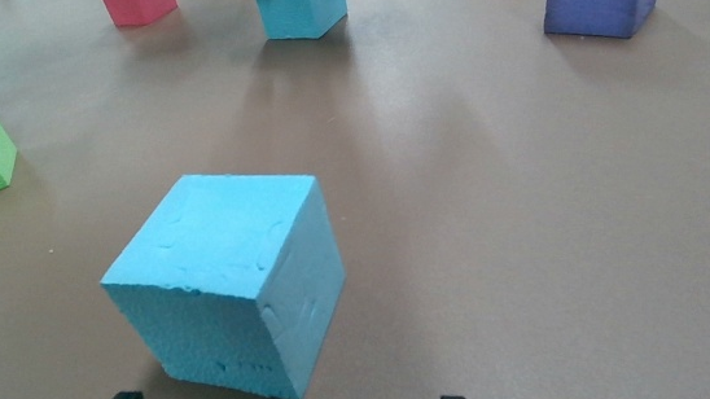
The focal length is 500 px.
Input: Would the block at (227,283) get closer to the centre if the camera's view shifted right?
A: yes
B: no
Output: B
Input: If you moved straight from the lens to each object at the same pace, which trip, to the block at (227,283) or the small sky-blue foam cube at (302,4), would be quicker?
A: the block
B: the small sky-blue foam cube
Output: A
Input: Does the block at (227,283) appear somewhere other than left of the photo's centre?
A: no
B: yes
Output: A
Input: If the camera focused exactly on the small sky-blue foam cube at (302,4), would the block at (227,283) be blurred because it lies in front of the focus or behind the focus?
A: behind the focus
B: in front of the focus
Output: B
